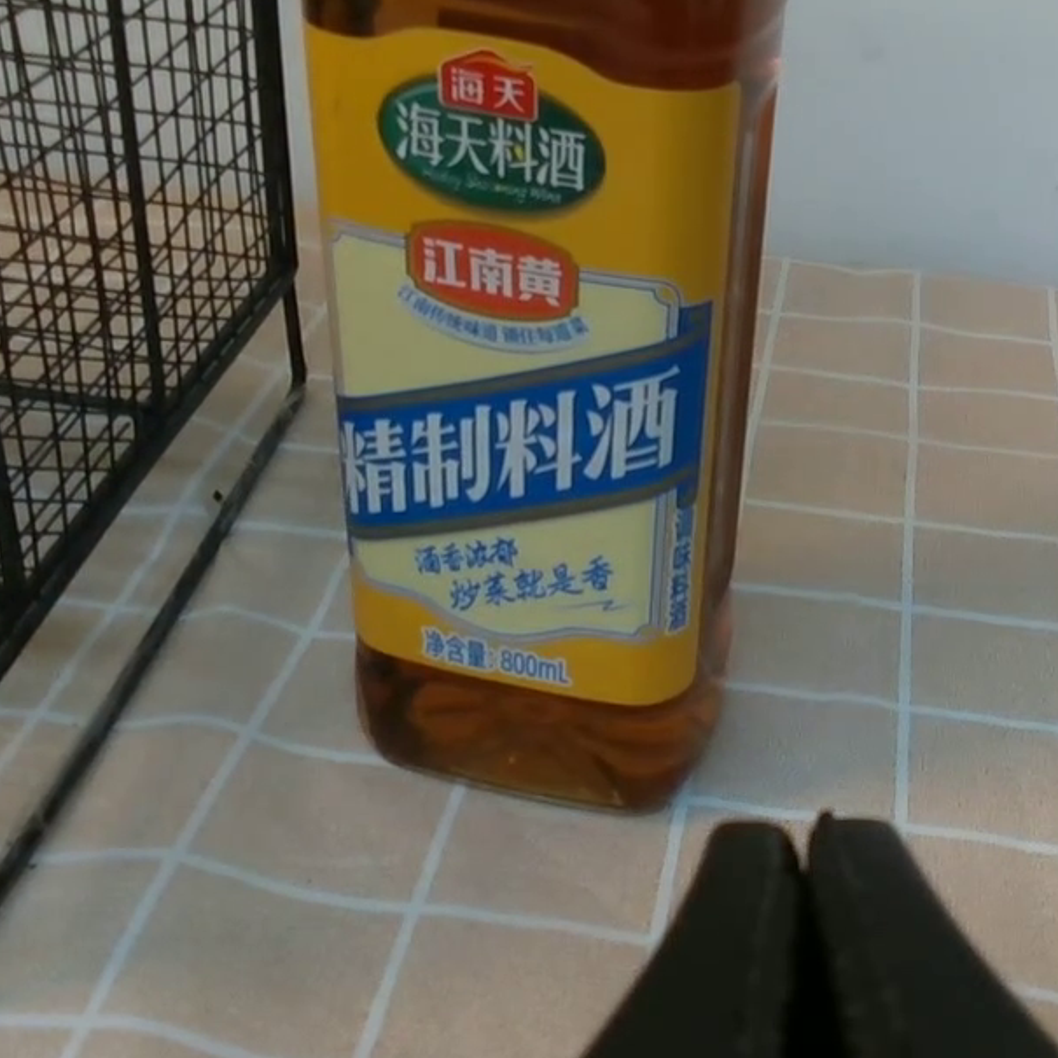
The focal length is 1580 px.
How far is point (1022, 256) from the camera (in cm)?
60.5
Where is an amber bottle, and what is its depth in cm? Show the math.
Location: (534, 392)
Edges: (331, 340), (752, 340)
Size in the image = 752 − 331 = 421 px
Physical size ≈ 8.1 cm
Depth = focal length × physical size / size in the image = 1580 × 8.1 / 421 = 30.4 cm
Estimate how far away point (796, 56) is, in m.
0.569
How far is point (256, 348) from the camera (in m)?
0.505
